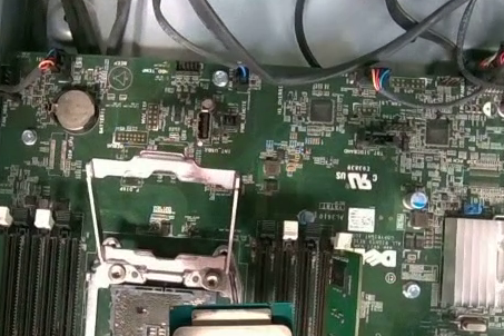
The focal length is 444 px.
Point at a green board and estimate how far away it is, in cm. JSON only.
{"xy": [333, 141], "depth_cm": 22.0}
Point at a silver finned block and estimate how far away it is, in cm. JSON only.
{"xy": [494, 264], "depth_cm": 20.4}
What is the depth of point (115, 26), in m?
0.24
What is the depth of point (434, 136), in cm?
21.8
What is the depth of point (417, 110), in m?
0.22
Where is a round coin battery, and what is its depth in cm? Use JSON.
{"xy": [75, 110], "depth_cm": 21.8}
